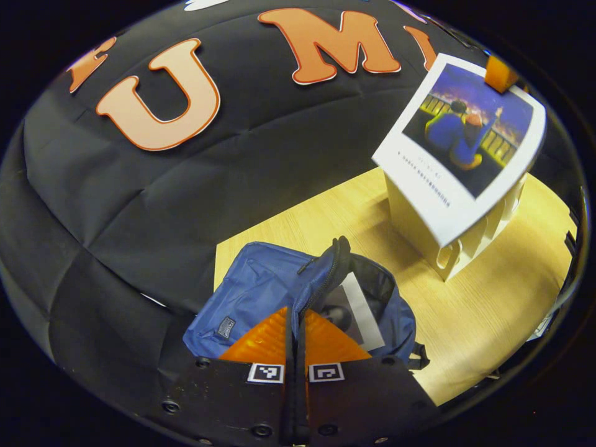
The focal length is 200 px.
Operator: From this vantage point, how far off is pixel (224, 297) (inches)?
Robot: 14.9 in from the camera.
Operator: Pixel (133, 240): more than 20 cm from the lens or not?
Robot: yep
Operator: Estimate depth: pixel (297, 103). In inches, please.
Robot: Somewhere near 16.7 in.
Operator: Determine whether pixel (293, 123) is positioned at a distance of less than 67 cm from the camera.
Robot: yep
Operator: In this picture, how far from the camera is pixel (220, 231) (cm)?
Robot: The camera is 62.8 cm from pixel (220, 231).
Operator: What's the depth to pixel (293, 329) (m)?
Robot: I'd estimate 0.104 m.
